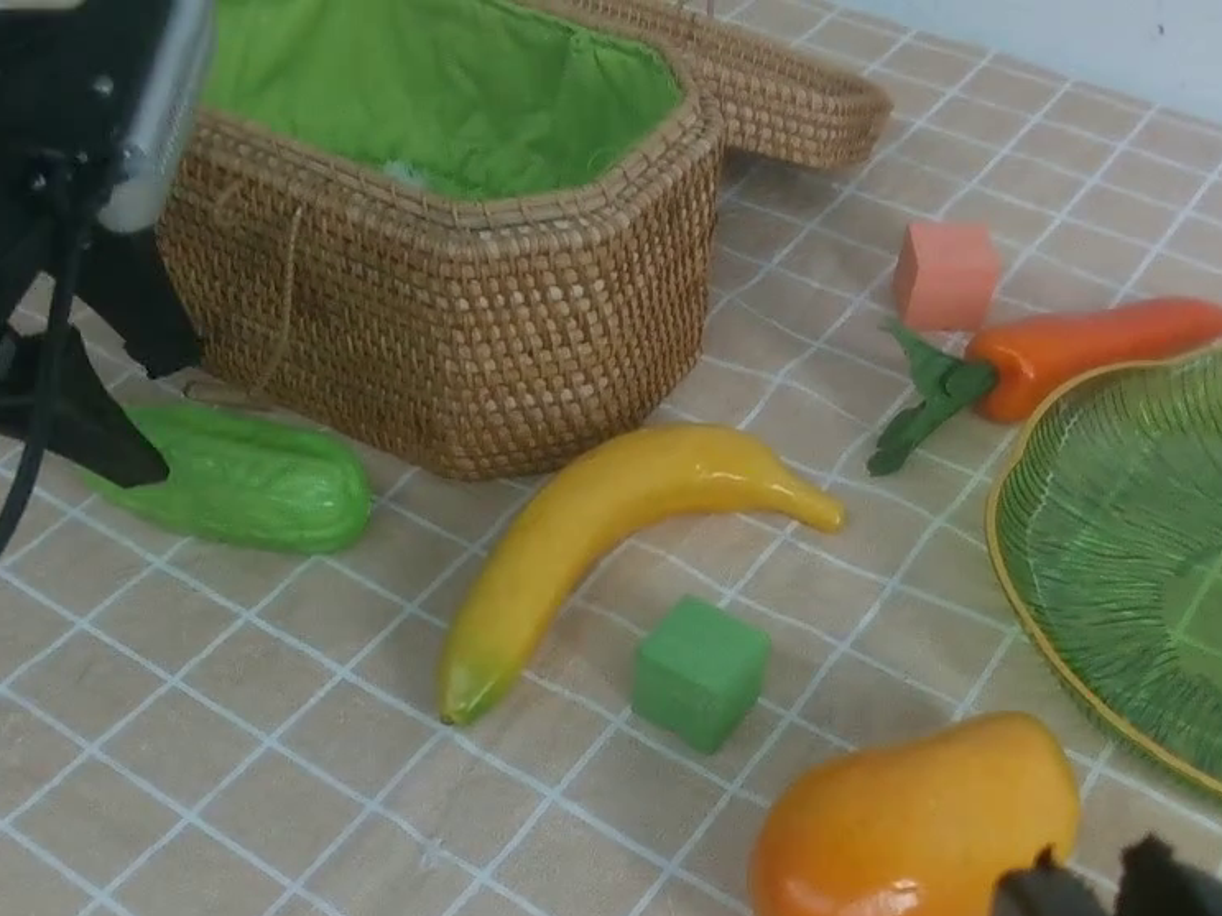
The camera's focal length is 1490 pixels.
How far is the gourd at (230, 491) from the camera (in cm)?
57.3
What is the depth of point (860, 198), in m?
0.752
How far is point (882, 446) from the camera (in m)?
0.614
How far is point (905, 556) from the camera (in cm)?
58.3
